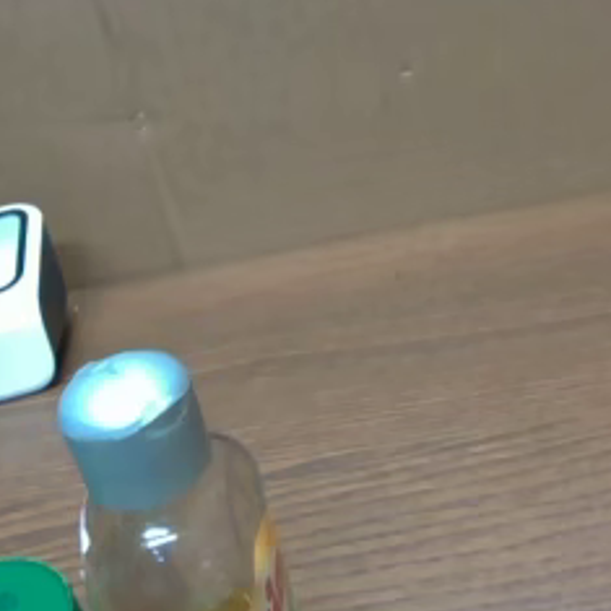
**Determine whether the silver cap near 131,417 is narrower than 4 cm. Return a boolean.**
True

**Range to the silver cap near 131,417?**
18.3 cm

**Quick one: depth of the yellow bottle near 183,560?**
19.3 cm

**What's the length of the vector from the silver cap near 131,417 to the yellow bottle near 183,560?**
3.7 cm

